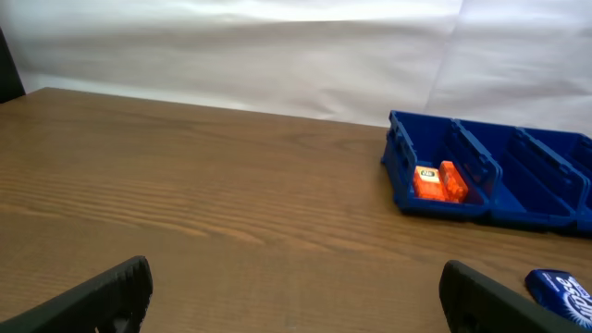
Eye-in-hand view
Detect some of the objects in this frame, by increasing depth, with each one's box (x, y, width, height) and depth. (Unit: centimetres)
1. blue packet: [525, 269, 67, 60]; 27.0 cm
2. orange box: [439, 161, 29, 42]; 37.3 cm
3. orange box: [413, 166, 34, 35]; 39.2 cm
4. blue plastic bin: [459, 120, 130, 110]; 39.7 cm
5. blue plastic bin: [525, 129, 67, 104]; 44.9 cm
6. blue plastic bin: [382, 111, 118, 108]; 48.2 cm

